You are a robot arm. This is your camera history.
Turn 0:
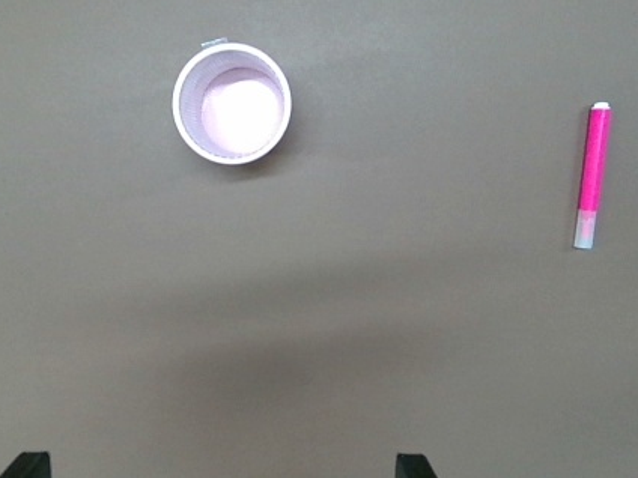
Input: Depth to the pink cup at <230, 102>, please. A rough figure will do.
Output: 50 centimeters from the camera.
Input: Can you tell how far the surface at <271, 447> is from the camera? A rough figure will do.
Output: The camera is 58 centimeters from the surface at <271, 447>.
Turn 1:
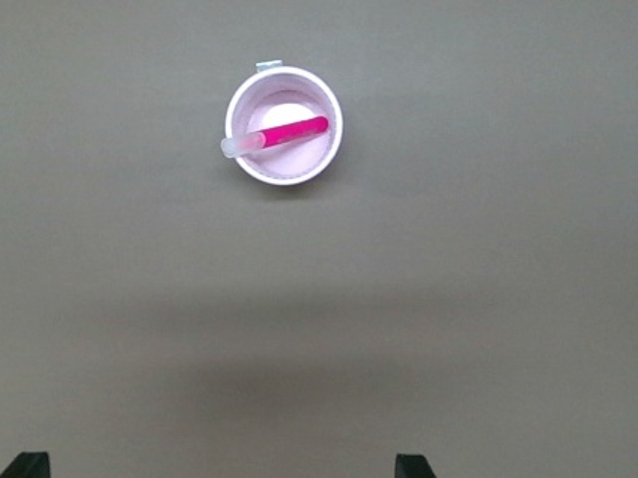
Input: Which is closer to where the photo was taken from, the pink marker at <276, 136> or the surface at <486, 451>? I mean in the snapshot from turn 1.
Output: Looks like the pink marker at <276, 136>.
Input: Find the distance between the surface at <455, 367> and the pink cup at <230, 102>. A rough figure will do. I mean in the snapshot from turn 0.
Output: Somewhere around 33 centimeters.
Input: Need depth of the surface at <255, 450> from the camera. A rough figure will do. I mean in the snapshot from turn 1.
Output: Maybe 58 centimeters.
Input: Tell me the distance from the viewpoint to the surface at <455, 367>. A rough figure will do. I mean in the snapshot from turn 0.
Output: 58 centimeters.
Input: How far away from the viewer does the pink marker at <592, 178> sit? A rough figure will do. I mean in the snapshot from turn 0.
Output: Looks like 55 centimeters.
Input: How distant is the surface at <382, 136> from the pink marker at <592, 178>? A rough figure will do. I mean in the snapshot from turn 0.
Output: Approximately 19 centimeters.
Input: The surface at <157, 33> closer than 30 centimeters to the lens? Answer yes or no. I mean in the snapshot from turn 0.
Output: no
